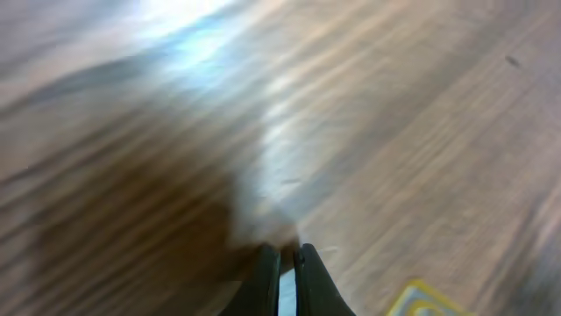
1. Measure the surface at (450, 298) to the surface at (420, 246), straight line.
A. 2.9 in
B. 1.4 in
B
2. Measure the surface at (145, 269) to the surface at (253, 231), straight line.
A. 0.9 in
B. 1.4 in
B
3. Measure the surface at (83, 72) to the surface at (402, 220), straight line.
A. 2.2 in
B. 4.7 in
B
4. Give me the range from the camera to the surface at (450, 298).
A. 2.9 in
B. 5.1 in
B
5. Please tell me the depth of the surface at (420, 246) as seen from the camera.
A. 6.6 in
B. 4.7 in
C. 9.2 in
B
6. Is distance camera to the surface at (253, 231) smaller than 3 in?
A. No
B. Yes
A
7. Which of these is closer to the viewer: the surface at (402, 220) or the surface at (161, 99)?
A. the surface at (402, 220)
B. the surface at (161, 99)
B
